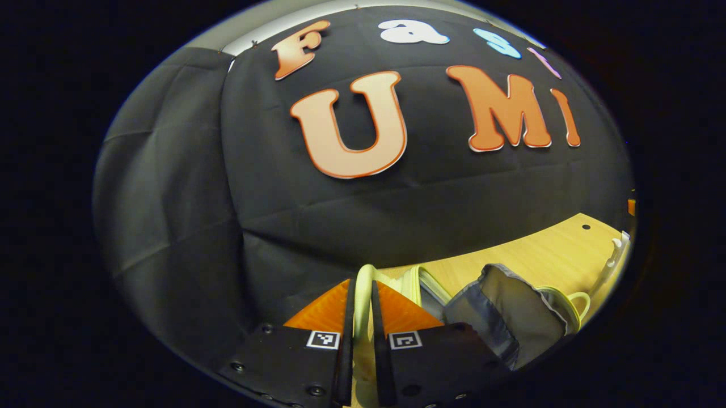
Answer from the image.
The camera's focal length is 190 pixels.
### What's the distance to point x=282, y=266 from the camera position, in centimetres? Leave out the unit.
55

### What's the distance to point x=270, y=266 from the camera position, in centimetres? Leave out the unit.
54

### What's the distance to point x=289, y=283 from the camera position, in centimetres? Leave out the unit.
55

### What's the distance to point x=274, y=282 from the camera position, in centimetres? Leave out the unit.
54

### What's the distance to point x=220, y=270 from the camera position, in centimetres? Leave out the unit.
40

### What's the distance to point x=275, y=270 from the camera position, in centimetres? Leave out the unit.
54

